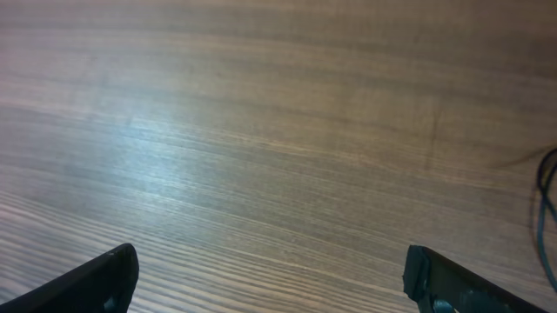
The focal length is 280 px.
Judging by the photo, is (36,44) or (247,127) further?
(36,44)

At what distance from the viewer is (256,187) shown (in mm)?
325

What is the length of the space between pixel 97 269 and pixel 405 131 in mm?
318

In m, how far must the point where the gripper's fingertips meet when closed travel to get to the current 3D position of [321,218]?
0.219

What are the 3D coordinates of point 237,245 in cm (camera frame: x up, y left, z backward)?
(-9.9, 4.2, -31.0)

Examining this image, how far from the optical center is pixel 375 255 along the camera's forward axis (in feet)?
0.943

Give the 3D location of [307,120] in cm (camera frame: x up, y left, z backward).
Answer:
(4.2, -3.8, -34.0)

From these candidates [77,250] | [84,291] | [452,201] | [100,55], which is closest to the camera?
[84,291]

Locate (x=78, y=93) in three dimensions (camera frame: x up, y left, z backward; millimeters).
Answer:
(89, 282, -400)

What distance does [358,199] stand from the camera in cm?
30.5

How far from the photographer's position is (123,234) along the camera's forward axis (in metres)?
0.331

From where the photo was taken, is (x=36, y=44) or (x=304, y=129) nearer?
(x=304, y=129)

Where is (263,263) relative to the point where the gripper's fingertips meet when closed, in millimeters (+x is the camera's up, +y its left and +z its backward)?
(-80, 13, -206)

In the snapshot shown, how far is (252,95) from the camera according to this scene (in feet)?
1.180

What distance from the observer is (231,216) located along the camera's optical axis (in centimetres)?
32.0

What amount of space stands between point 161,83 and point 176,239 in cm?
20.9

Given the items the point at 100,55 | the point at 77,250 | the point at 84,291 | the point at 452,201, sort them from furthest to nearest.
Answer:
the point at 100,55, the point at 77,250, the point at 452,201, the point at 84,291

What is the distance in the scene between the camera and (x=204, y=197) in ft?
1.084

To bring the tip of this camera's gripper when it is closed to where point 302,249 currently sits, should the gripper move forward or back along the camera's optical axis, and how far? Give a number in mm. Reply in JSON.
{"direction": "forward", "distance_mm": 204}

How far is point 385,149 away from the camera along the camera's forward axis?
0.316 metres

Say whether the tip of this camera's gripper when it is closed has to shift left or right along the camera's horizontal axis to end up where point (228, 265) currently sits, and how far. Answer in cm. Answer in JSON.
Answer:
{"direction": "left", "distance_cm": 5.1}

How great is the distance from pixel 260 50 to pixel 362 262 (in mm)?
286

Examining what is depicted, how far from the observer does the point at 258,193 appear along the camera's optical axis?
0.323 m

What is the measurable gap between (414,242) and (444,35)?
0.835 ft

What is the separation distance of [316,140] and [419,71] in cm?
15.0

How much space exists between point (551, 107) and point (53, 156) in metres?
0.605

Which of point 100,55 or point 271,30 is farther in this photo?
point 100,55
